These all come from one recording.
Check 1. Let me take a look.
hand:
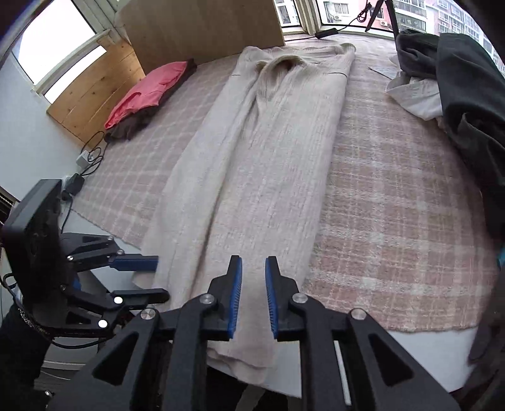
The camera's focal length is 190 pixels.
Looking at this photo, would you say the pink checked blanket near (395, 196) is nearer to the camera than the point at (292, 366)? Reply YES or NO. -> NO
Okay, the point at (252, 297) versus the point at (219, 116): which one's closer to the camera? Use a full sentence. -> Of the point at (252, 297) and the point at (219, 116), the one in front from the camera's view is the point at (252, 297).
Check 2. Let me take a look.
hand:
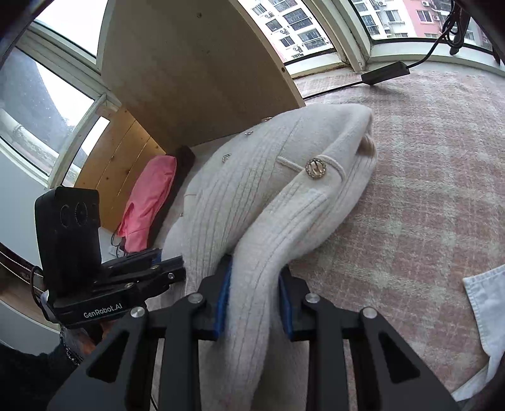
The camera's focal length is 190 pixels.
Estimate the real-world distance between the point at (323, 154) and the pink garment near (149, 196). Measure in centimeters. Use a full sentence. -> From the point at (323, 154) to the pink garment near (149, 196) it is 34.6 cm.
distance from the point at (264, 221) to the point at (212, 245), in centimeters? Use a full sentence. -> The actual distance between the point at (264, 221) and the point at (212, 245) is close to 3.7 cm.
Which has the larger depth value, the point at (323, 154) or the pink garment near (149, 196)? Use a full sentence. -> Depth comparison of the point at (323, 154) and the pink garment near (149, 196): the farther is the pink garment near (149, 196).
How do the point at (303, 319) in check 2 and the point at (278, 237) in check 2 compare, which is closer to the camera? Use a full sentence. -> Out of the point at (303, 319) in check 2 and the point at (278, 237) in check 2, closest to the camera is the point at (303, 319) in check 2.
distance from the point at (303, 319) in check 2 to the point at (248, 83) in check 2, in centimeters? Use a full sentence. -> A string stretched from the point at (303, 319) in check 2 to the point at (248, 83) in check 2 would measure 32.0 cm.
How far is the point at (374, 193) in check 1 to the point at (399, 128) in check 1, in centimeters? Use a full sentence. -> Going straight from the point at (374, 193) in check 1 to the point at (399, 128) in check 1 covers 11.0 cm.
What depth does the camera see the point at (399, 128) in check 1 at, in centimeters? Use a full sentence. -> The point at (399, 128) in check 1 sits 17.3 cm from the camera.
